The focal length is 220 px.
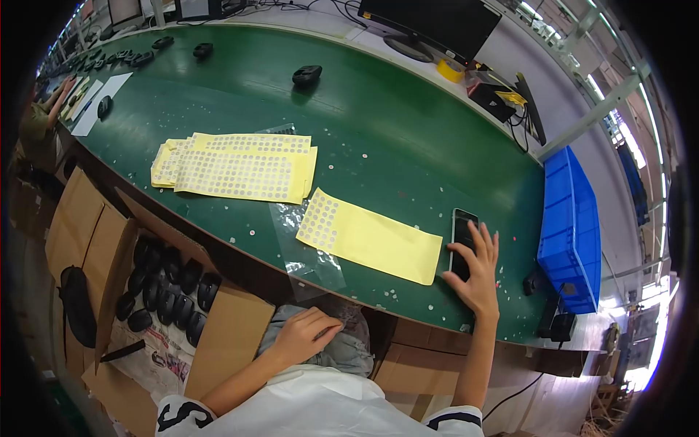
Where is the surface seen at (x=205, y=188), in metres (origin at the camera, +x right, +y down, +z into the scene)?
(-0.244, -0.060, 0.336)

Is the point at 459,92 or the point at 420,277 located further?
the point at 459,92

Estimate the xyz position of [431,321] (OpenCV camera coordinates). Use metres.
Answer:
(0.158, 0.180, 0.357)

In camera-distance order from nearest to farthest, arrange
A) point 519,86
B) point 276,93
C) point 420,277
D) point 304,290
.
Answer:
1. point 304,290
2. point 420,277
3. point 276,93
4. point 519,86

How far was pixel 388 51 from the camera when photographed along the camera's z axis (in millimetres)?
627

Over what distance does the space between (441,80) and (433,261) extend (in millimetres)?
662

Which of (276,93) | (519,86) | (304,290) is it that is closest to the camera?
(304,290)

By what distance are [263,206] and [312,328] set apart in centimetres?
22.2

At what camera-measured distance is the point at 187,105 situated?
15.09 inches

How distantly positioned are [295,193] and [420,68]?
67.3cm

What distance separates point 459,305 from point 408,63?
2.546 ft

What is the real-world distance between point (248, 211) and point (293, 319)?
205 mm

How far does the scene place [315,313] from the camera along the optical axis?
1.233 feet

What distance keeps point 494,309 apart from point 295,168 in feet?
1.519

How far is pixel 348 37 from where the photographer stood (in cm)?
59.6

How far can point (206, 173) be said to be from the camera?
345 mm

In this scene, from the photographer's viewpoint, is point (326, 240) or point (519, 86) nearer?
point (326, 240)

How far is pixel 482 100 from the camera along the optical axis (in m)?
0.605

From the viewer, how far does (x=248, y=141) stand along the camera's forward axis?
383mm

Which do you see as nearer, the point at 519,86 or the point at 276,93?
the point at 276,93

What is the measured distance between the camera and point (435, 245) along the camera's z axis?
1.268 ft

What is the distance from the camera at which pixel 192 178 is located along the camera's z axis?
1.073ft

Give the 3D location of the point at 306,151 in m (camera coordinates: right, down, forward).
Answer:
(-0.072, -0.133, 0.400)
